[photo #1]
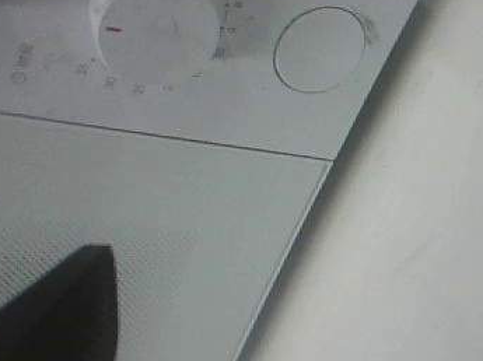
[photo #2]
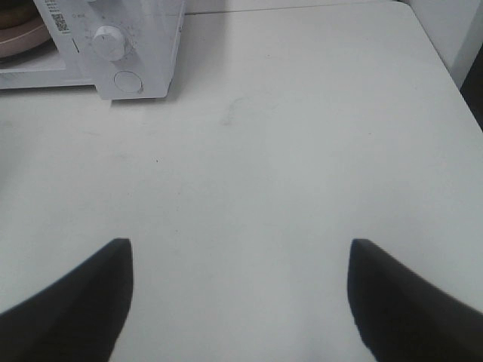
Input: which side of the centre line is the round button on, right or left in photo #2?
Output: Left
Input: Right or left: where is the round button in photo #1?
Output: Right
